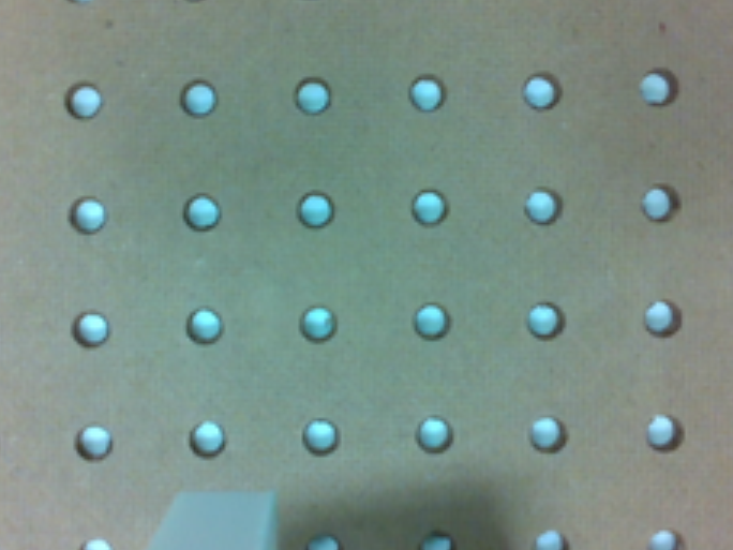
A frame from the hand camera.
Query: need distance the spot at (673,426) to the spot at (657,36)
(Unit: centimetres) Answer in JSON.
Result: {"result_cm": 8.3}
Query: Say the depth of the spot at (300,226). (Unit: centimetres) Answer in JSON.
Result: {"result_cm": 21.0}
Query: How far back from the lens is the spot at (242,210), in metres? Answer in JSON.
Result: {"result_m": 0.209}
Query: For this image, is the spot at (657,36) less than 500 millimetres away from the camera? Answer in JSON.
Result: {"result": true}
